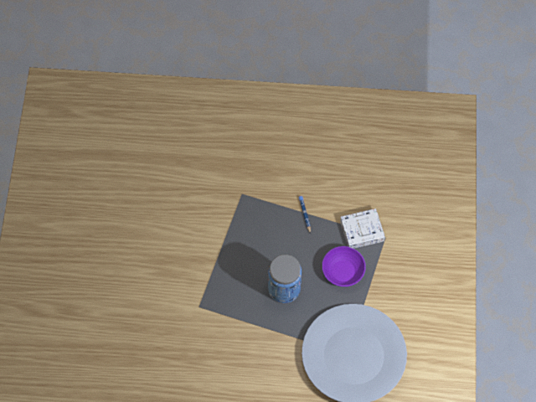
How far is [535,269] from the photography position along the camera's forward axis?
3934 millimetres

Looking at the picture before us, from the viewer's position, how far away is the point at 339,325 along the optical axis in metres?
3.211

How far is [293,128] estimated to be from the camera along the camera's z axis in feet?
11.327

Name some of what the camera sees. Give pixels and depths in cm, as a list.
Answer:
- jar (284,278): 312.9 cm
- plate (354,353): 318.3 cm

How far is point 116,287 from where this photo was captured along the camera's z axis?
3.260 m

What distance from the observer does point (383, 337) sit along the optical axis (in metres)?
3.197

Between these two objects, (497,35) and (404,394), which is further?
(497,35)

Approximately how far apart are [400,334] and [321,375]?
0.216m

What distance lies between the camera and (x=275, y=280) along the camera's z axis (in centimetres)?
313.4

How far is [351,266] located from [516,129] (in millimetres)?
1096

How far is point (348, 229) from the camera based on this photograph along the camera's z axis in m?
3.298

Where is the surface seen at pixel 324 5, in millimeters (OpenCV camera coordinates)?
(184, -636, 4331)

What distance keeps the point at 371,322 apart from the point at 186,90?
2.626 feet

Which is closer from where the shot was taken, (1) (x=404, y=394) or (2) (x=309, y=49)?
(1) (x=404, y=394)

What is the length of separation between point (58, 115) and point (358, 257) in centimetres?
87.2

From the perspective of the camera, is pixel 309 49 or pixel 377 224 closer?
pixel 377 224

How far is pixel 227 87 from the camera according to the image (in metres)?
3.505

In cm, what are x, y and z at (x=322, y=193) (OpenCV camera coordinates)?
(13.7, -1.8, 337.2)
